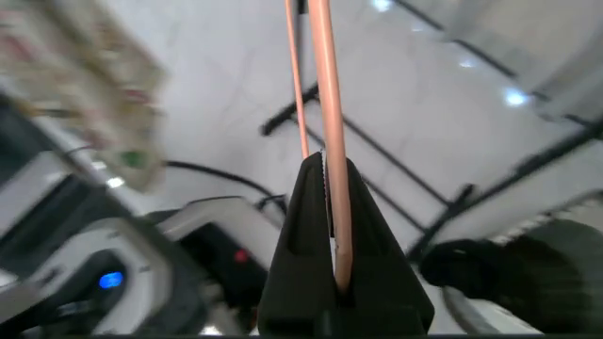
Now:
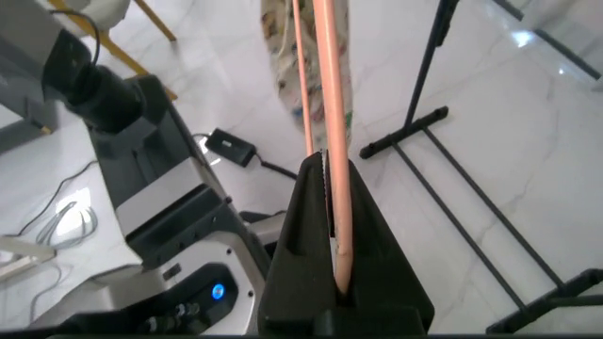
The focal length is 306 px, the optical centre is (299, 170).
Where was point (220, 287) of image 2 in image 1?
[110, 276]
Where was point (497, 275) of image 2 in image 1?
[400, 210]
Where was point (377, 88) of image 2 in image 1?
[264, 67]
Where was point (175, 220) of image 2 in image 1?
[43, 222]
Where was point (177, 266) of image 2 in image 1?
[55, 267]
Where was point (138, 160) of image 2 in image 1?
out of view
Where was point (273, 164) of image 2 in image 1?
[175, 160]
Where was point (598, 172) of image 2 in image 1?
[457, 107]
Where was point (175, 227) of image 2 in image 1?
[46, 229]
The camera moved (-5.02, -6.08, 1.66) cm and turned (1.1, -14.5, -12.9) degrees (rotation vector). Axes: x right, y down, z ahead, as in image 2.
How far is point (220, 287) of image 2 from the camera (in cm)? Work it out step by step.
Same point in image 1: (110, 276)
Lens distortion: small
Without the rotation = (110, 276) rotated by (-1.1, 14.5, 12.9) degrees = (187, 238)
Parallax in y = 238 − 287 = -49 px
Pixels from centre = 238 − 170 = 68 px
Depth = (focal length × move down − pixels from centre × move ahead) ÷ parallax = (306 × (-6.08) − 68 × 1.66) ÷ (-49) = (-1860.48 − 112.88) ÷ (-49) = -1973.36 ÷ (-49) = 40.3 cm
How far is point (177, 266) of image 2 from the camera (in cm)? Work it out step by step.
Same point in image 1: (55, 267)
Lens distortion: small
Without the rotation = (55, 267) rotated by (-1.1, 14.5, 12.9) degrees = (148, 218)
Parallax in y = 218 − 266 = -48 px
Pixels from centre = 218 − 170 = 48 px
Depth = (focal length × move down − pixels from centre × move ahead) ÷ parallax = (306 × (-6.08) − 48 × 1.66) ÷ (-48) = (-1860.48 − 79.68) ÷ (-48) = -1940.16 ÷ (-48) = 40.4 cm
